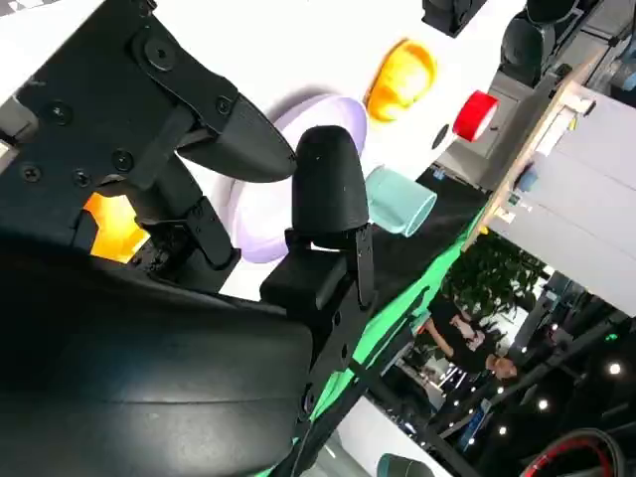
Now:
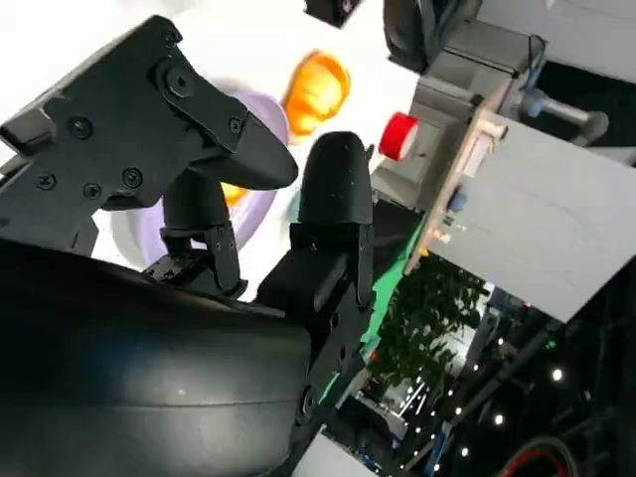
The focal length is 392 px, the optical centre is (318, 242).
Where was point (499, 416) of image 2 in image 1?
[543, 402]
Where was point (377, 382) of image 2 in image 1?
[419, 351]
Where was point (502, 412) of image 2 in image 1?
[547, 398]
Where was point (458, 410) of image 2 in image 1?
[500, 390]
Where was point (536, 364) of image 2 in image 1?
[592, 355]
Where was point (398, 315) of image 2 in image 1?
[449, 290]
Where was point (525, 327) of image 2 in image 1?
[584, 315]
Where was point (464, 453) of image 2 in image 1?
[502, 432]
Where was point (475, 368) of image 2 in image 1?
[523, 350]
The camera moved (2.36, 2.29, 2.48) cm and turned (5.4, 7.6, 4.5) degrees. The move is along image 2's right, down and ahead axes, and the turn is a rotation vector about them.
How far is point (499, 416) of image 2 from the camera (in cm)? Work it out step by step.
In image 1: (543, 402)
Lens distortion: small
With the camera's turn undone = (543, 402) rotated by (-5.4, -7.6, -4.5) degrees = (498, 418)
Disparity in y = 418 - 416 = 2 px, too small to triangulate
Estimated depth ≈ 449.5 cm
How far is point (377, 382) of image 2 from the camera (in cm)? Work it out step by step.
In image 1: (419, 351)
Lens distortion: small
With the camera's turn undone = (419, 351) rotated by (-5.4, -7.6, -4.5) degrees = (377, 382)
Disparity in x = 377 - 377 = 0 px, too small to triangulate
Estimated depth ≈ 427.6 cm
